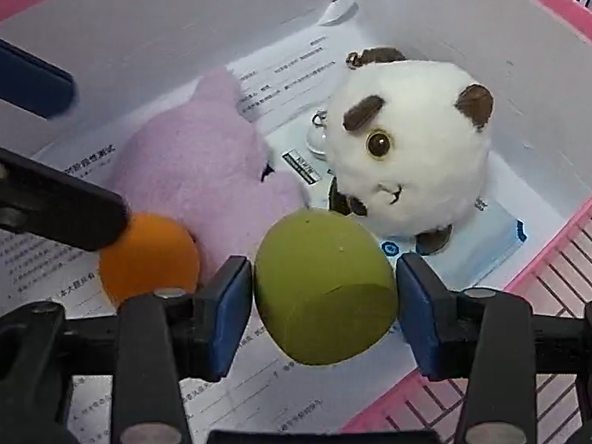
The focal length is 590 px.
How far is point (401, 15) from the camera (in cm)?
31.1
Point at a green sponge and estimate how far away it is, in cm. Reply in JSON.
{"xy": [326, 293], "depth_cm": 13.2}
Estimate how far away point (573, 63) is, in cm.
23.6
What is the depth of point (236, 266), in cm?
13.6
